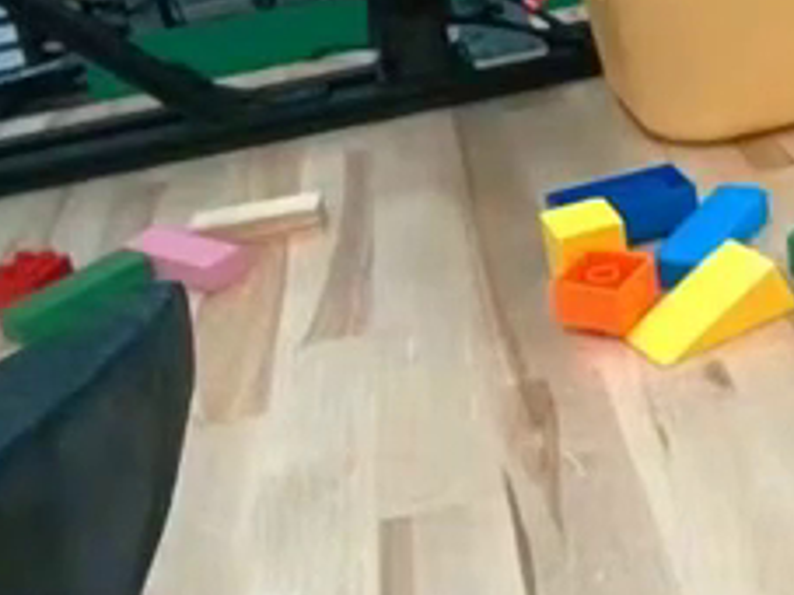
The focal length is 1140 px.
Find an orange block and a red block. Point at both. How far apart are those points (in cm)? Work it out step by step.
Orange block: pixel (606, 288), depth ≈ 45.8 cm
Red block: pixel (33, 271), depth ≈ 58.2 cm
Gap in the image plane ≈ 27.9 cm
Depth gap = 58.2 − 45.8 = 12.4 cm
Total distance = √(gap in the image plane² + depth gap²) = √(27.9² + 12.4²) = 30.5 cm
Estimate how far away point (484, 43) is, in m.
0.802
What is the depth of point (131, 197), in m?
0.714
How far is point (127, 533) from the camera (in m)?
0.090
